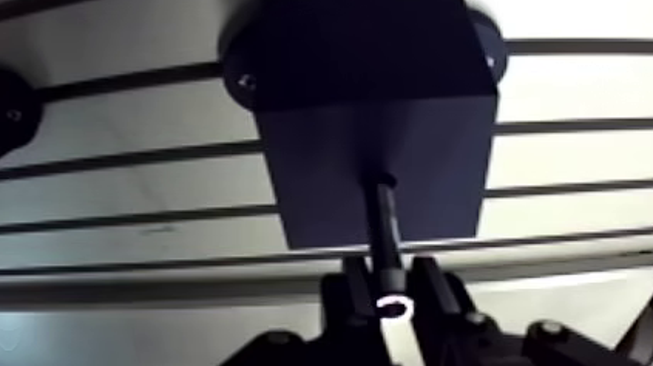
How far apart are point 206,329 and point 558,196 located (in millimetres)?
255

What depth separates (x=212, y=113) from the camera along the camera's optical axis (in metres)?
0.27

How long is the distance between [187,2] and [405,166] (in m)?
0.11

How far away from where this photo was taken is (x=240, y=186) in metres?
0.31

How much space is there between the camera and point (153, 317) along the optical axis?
1.296ft

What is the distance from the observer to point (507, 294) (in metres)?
0.38

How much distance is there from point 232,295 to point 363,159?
0.22 meters

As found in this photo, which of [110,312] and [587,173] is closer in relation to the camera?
[587,173]

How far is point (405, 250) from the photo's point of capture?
0.36 m

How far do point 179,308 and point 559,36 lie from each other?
11.33 inches

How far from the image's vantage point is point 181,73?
0.843 ft

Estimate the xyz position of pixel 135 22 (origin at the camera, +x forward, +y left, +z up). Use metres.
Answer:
(0.228, 0.077, 0.067)

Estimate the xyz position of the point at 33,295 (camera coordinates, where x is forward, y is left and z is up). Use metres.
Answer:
(0.392, 0.215, -0.081)

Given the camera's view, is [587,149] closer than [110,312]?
Yes

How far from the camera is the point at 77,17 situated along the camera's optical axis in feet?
0.73

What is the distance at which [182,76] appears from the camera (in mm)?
256

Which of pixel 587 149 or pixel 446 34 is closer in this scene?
pixel 446 34

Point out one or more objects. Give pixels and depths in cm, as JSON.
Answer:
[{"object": "dark block", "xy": [374, 93], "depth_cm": 17.6}, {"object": "slotted table", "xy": [588, 85], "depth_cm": 25.8}, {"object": "bolt", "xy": [382, 233], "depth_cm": 18.2}]
